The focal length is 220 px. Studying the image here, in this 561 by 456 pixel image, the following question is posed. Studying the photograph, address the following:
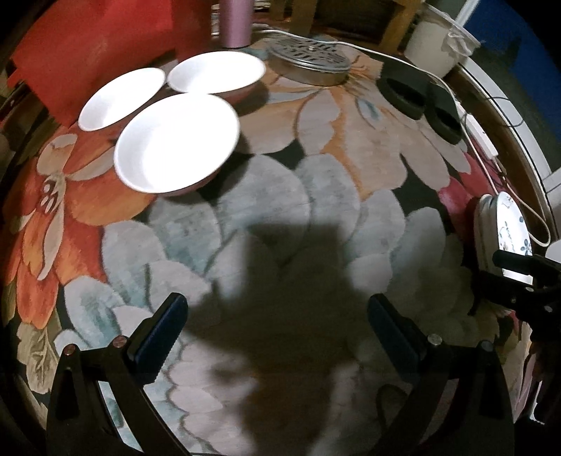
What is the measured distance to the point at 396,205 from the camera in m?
0.215

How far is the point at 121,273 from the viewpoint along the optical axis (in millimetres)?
151

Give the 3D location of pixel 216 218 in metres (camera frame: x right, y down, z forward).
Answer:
(-0.054, -0.014, 0.180)

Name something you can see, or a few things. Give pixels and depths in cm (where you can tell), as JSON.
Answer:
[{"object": "red box", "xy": [90, 45]}, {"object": "pink cylinder", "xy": [234, 23]}, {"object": "perforated metal lid", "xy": [309, 61], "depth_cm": 23.0}]

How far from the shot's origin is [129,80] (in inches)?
6.65

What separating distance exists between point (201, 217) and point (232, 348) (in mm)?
112

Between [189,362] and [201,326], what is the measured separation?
0.034 meters

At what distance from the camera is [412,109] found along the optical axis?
0.889 ft

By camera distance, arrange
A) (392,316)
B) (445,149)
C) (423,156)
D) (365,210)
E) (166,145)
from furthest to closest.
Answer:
(445,149) > (423,156) > (365,210) > (166,145) > (392,316)

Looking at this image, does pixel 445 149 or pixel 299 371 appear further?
pixel 445 149

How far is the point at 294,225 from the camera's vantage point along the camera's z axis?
189 mm

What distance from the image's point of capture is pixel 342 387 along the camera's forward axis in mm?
149

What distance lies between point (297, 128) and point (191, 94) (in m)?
0.123

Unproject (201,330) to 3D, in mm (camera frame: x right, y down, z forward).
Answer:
(-61, 76, 150)

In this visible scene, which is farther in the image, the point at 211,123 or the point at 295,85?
the point at 295,85

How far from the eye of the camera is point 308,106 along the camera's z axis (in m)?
0.245

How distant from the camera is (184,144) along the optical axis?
0.587 ft

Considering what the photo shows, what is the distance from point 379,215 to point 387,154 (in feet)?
0.317
